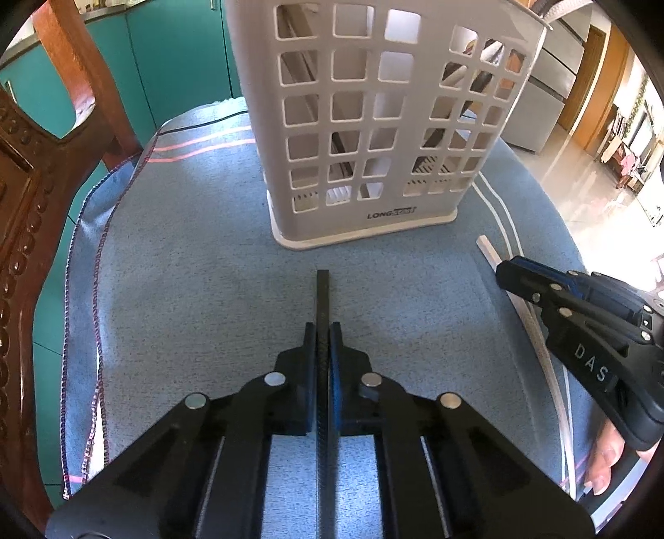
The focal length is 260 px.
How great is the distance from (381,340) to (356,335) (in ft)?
0.04

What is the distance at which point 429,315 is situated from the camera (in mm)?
129

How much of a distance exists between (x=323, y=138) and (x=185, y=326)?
114mm

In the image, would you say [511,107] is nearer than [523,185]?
Yes

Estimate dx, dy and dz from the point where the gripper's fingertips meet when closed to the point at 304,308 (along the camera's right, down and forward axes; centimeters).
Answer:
(-0.8, -1.3, 0.0)

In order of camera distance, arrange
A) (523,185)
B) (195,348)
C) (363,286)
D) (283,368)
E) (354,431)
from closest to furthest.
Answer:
1. (354,431)
2. (283,368)
3. (195,348)
4. (363,286)
5. (523,185)

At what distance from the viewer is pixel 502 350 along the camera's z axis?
0.12 m

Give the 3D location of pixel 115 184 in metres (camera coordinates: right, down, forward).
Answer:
(-0.181, -0.073, 0.160)

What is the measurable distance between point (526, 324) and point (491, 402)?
0.193 ft

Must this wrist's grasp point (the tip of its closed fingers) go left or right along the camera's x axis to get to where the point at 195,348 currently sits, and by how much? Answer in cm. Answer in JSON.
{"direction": "left", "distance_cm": 6.4}

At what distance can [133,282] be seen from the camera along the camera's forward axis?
0.12 metres

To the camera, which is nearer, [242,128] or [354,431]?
[354,431]

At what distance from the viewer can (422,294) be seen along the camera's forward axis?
0.14 metres

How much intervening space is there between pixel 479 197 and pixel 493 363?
128mm

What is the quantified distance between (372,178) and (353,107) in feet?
0.13

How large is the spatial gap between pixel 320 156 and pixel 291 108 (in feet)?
0.08

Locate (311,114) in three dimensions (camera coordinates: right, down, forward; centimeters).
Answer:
(-0.4, -5.8, 8.4)

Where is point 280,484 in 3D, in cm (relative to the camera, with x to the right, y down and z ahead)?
(-1.9, 10.0, 8.4)

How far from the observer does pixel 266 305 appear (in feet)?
0.43

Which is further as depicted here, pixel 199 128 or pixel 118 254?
pixel 199 128

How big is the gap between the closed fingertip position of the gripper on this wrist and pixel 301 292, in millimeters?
24

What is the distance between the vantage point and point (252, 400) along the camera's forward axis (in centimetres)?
6.6

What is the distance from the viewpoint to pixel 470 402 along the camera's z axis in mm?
102

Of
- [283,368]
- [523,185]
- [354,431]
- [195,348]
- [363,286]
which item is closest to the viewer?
[354,431]

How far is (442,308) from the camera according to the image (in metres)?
0.13

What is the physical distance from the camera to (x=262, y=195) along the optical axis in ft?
0.55

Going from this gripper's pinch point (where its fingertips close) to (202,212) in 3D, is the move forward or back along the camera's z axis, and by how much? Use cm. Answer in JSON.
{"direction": "forward", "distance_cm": 2.4}
